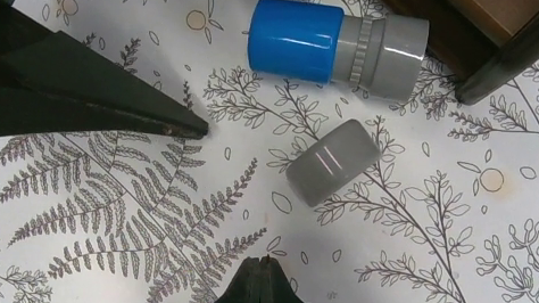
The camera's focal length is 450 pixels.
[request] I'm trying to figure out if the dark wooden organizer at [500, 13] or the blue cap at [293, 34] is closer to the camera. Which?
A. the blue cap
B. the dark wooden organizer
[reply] B. the dark wooden organizer
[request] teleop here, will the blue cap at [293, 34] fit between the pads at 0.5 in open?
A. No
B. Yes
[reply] A. No
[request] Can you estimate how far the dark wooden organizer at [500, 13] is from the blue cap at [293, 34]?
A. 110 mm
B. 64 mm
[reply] B. 64 mm
